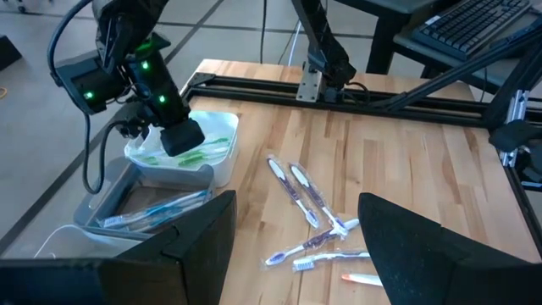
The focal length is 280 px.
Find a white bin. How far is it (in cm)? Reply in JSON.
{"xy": [70, 244], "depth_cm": 40.9}
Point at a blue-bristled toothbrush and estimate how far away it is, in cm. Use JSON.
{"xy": [311, 217], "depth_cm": 48.2}
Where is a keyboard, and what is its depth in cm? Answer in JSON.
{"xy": [458, 32], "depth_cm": 71.8}
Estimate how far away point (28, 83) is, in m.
2.31
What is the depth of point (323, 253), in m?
0.44
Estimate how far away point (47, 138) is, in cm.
186.6
